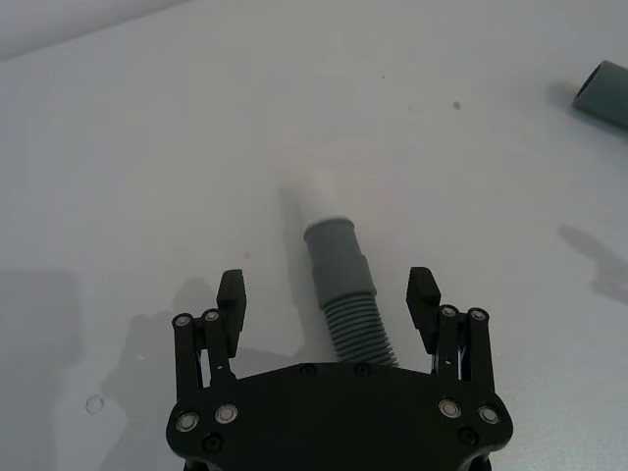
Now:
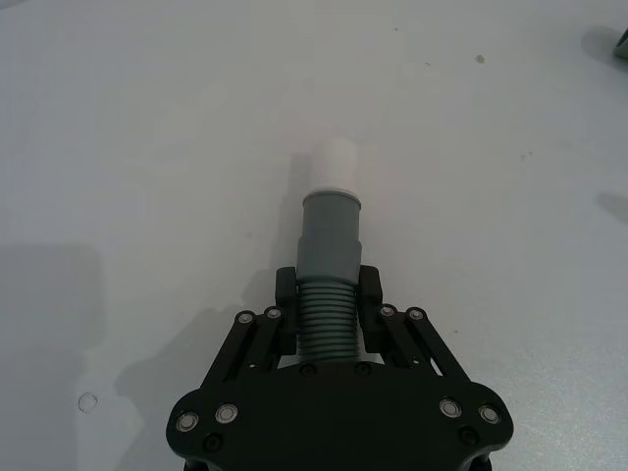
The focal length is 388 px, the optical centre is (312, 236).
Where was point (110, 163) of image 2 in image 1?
[123, 189]
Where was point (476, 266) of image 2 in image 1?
[448, 289]
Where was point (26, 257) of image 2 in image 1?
[44, 272]
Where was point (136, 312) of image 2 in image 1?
[142, 324]
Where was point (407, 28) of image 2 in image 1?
[393, 77]
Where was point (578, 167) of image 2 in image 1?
[541, 203]
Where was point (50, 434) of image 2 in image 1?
[59, 432]
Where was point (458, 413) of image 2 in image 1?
on the gripper
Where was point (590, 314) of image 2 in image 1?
[549, 334]
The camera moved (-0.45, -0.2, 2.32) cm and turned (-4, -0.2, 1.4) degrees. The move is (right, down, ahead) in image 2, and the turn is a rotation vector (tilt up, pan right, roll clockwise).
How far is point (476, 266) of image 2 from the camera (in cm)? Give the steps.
In image 1: (448, 289)
Lens distortion: small
With the camera's turn undone = (448, 289) rotated by (4, 0.2, -1.4) degrees = (450, 258)
Disparity in x = 450 − 476 = -26 px
Pixels from centre = 450 − 312 = 138 px
Depth = (focal length × move right − pixels from centre × move ahead) / disparity = (388 × (-0.45) − 138 × 2.32) / (-26) = (-174.6 − 320.16) / (-26) = -494.76 / (-26) = 19.0 cm
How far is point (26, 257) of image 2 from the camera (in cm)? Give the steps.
In image 1: (44, 272)
Lens distortion: small
With the camera's turn undone = (44, 272) rotated by (4, 0.2, -1.4) degrees = (48, 251)
Disparity in x = 48 − 26 = 22 px
Pixels from centre = 48 − 312 = -264 px
Depth = (focal length × move right − pixels from centre × move ahead) / disparity = (388 × (-0.45) − (-264) × 2.32) / 22 = (-174.6 − (-612.48)) / 22 = 437.88 / 22 = 19.9 cm
